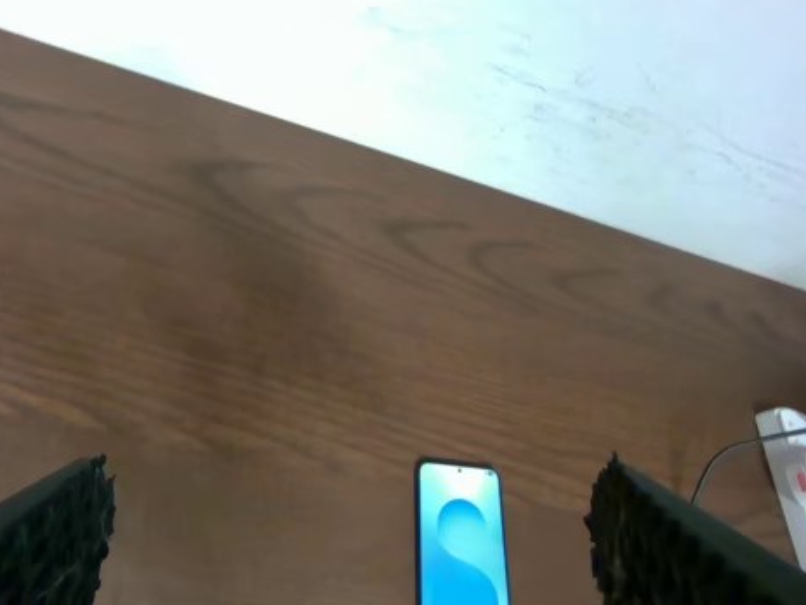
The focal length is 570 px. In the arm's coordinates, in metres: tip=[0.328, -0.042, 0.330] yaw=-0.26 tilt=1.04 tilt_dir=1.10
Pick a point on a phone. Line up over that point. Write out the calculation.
Phone: pixel (459, 492)
Where the gripper would land: (177, 596)
Offset right in the image ≈ 0.207 m
Offset up in the image ≈ 0.081 m
Image right, in the arm's axes = (cos(yaw), sin(yaw)) = (cos(-0.26), sin(-0.26)) = (0.966, -0.257)
Image up, in the arm's axes = (-sin(yaw), cos(yaw)) = (0.257, 0.966)
Move = offset right · image right + offset up · image up = 0.207 · (0.966, -0.257) + 0.081 · (0.257, 0.966) = (0.221, 0.025) m
Target = tip + move = (0.328, -0.042) + (0.221, 0.025) = (0.549, -0.017) m
Distance to move = √(0.221² + 0.025²) = 0.222 m
Lined up before moving (within 0.02 m)? 0.222 ≥ 0.02, so no
